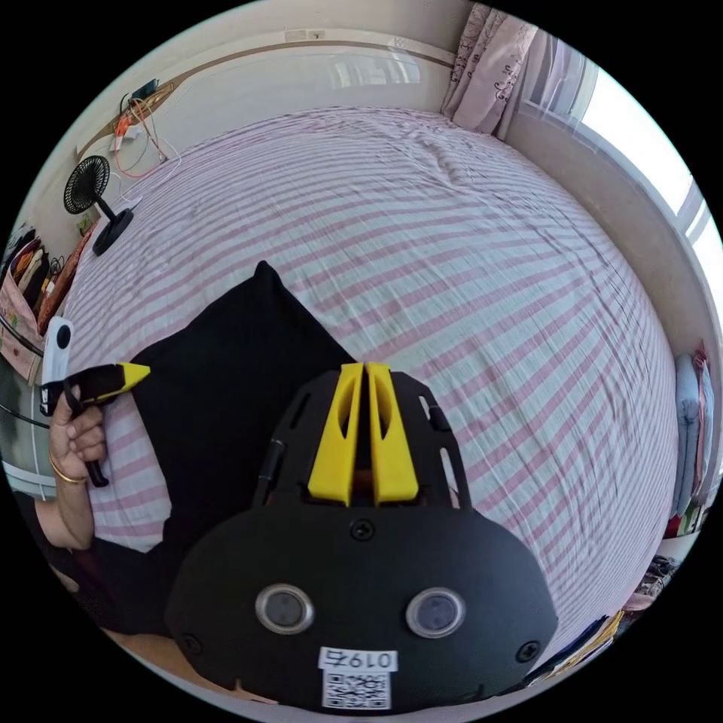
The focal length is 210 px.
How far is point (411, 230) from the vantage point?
0.758 ft

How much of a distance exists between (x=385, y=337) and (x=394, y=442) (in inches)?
4.91

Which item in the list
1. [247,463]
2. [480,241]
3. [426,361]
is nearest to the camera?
[247,463]

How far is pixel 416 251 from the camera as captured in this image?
8.61 inches

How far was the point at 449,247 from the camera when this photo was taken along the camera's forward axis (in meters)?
0.225

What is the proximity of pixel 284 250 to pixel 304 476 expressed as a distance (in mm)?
238

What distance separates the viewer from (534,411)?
169 millimetres

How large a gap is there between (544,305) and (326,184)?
371 millimetres

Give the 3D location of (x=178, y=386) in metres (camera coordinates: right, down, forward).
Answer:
(-0.176, 0.019, 0.154)

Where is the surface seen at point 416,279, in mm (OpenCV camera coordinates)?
(55, -92, 206)

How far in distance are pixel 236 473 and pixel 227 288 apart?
7.31 inches

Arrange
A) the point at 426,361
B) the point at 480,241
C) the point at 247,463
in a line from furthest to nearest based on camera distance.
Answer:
the point at 480,241
the point at 426,361
the point at 247,463

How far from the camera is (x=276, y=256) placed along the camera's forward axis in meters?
0.208

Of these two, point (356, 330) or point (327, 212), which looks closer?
point (356, 330)

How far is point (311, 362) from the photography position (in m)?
0.174

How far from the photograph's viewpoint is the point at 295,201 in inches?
9.54

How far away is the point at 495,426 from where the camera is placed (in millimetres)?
166

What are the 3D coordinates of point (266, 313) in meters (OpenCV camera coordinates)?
(-0.094, -0.051, 0.185)

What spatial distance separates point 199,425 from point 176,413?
31mm

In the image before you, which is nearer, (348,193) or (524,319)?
(524,319)

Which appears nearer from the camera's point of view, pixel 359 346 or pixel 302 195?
pixel 359 346

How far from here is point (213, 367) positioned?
0.163 m

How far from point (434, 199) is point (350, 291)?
0.237 m
